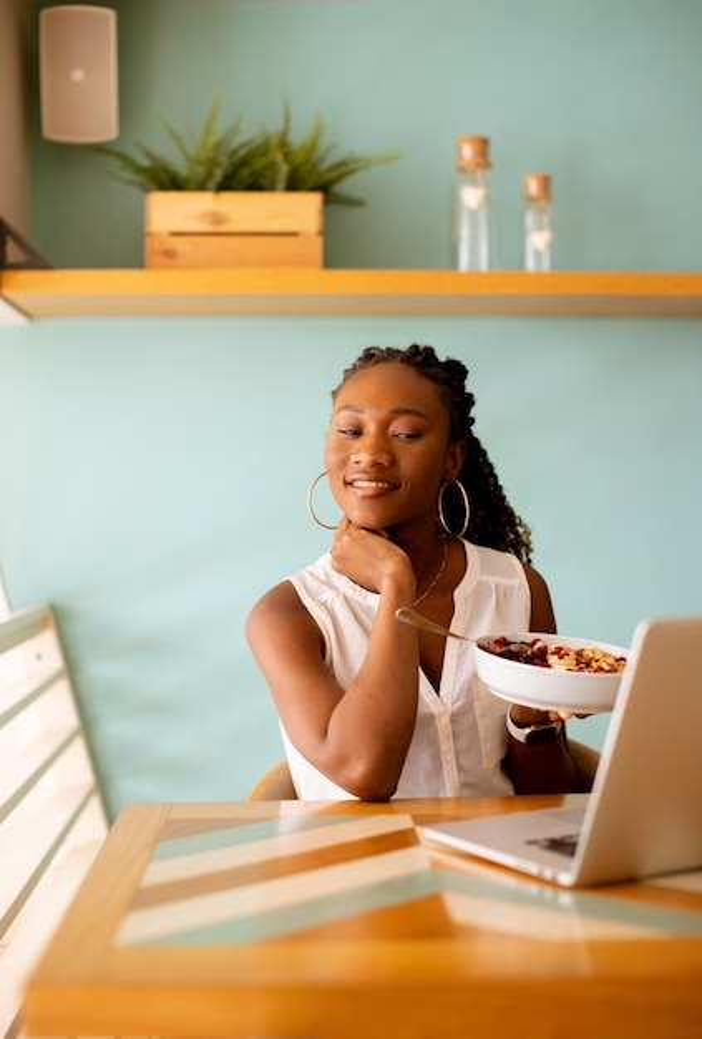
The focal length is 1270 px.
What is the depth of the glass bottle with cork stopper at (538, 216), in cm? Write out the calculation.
Edges: (538, 173), (539, 271)
True size across the view ≈ 21.1 cm
Size in the image = √((539 - 538)² + (271 - 173)²) = 98 px
Depth = focal length · true size / size in the image = 1270 · 21.1 / 98 = 273.4 cm
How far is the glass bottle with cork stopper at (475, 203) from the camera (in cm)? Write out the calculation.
Edges: (472, 135), (472, 271)
True size across the view ≈ 28.9 cm
Size in the image = 271 - 135 = 136 px
Depth = focal length · true size / size in the image = 1270 · 28.9 / 136 = 269.9 cm
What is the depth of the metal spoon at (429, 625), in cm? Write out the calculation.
Edges: (395, 611), (474, 644)
True size across the view ≈ 9.6 cm
Size in the image = √((474 - 395)² + (644 - 611)²) = 86 px
Depth = focal length · true size / size in the image = 1270 · 9.6 / 86 = 141.8 cm
